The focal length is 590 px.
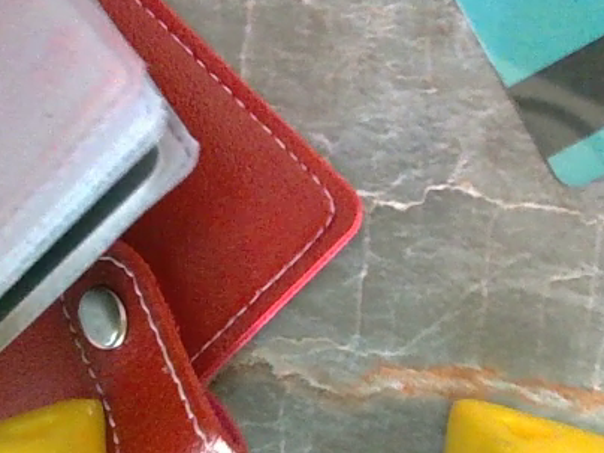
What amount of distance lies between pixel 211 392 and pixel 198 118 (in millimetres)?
45

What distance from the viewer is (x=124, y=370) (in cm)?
8.4

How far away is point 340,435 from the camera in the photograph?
9.8cm

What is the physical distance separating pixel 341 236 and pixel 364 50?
3.0 centimetres

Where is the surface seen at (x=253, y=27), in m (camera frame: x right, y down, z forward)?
(-0.008, -0.033, 0.094)

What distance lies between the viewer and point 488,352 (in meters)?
0.10

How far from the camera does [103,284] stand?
0.09m

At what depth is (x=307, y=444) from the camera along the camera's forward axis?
0.10m

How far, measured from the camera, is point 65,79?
5.9 cm

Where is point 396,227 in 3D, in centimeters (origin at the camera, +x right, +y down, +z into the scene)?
(1.5, 0.0, 9.5)

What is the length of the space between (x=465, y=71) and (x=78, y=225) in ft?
0.21

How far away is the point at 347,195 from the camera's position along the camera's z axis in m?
0.09

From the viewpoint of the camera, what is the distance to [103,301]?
0.09 m

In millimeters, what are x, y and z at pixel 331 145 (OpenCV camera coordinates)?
(5, -13, 95)

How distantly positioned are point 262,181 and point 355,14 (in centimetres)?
3.1

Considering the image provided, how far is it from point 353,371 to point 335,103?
4.4cm

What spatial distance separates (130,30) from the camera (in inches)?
3.59

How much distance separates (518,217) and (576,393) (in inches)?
1.15
